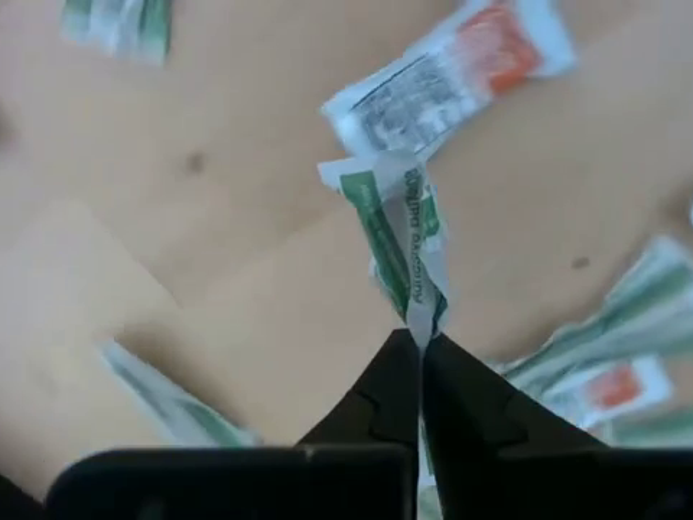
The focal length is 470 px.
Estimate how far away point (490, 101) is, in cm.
11.9
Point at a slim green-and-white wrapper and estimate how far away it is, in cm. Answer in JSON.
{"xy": [197, 426], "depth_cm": 17.3}
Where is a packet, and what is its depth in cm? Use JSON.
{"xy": [498, 44], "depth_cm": 11.3}
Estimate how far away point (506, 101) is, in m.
0.120
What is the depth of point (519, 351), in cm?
15.5
